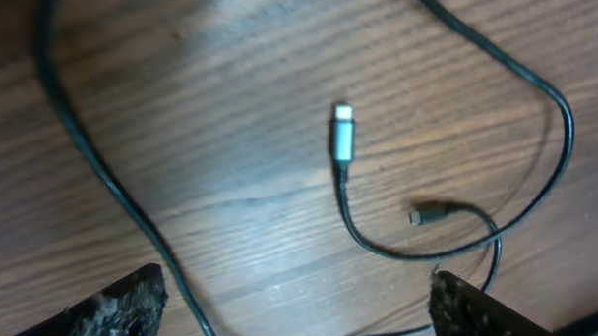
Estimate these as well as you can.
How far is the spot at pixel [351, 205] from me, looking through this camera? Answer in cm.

19.1

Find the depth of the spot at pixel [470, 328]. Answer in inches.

2.9

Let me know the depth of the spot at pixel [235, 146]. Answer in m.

0.150

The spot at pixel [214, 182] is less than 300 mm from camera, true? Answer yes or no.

yes

